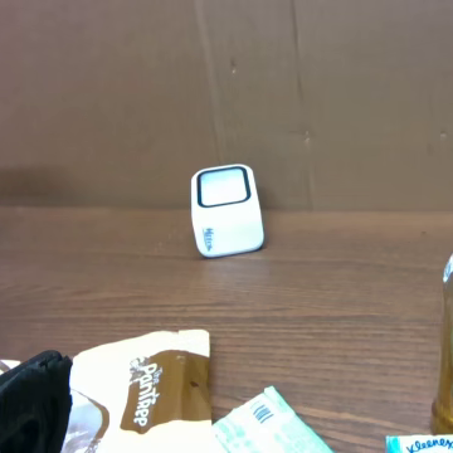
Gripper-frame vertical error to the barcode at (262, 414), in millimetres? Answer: Down: 169 mm.
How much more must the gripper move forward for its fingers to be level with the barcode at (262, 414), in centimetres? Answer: Approx. 13 cm.
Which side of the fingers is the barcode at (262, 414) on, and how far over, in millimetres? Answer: Left: 17 mm.
